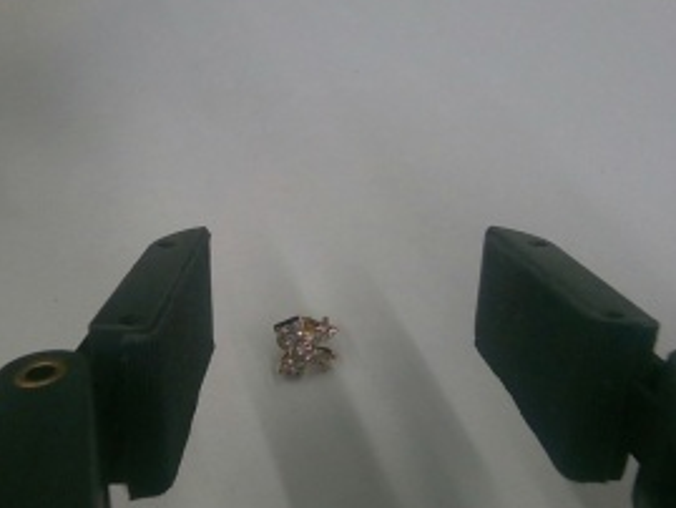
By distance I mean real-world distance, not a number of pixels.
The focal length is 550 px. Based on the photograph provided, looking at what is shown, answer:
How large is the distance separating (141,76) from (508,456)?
16.8 centimetres

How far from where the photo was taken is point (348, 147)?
0.169m

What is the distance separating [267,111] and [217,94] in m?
0.021

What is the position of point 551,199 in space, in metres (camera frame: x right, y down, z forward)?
(0.058, -0.015, 0.156)

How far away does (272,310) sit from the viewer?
0.458 ft

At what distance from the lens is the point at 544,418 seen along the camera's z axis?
0.276ft

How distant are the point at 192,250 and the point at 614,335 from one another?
6.0cm

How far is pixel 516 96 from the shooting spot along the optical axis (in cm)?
17.8

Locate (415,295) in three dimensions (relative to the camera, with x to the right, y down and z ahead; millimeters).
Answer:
(19, 10, 141)

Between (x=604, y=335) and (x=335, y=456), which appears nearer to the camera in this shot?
(x=604, y=335)

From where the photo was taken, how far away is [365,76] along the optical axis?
0.186 meters

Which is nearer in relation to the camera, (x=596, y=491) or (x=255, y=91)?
(x=596, y=491)

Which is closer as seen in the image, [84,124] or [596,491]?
[596,491]

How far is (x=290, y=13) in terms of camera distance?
20.8 centimetres

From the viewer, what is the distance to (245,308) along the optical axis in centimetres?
14.1

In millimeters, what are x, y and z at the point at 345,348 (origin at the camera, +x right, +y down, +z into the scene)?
(1, 23, 134)

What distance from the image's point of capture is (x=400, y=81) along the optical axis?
0.184 m

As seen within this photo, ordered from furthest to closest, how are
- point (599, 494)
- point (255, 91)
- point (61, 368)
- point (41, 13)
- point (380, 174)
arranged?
point (41, 13) → point (255, 91) → point (380, 174) → point (599, 494) → point (61, 368)

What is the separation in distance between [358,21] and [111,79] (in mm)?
94

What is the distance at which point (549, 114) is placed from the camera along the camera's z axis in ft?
0.569

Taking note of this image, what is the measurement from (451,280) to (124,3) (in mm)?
179

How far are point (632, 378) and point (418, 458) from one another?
5.8 cm

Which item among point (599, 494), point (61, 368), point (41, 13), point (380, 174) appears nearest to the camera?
point (61, 368)
